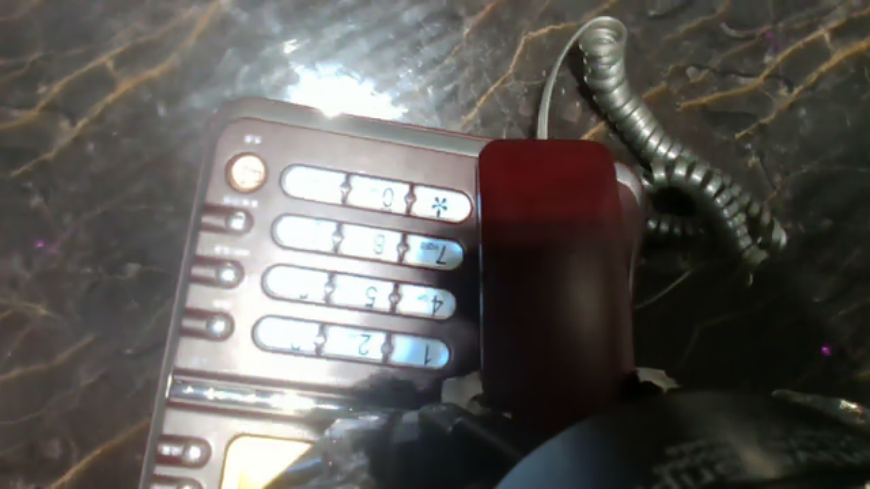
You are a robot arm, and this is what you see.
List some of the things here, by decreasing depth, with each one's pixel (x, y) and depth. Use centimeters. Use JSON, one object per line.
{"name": "gray coiled phone cord", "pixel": [745, 222], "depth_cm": 25.5}
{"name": "brown desk telephone", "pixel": [345, 266], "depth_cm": 21.5}

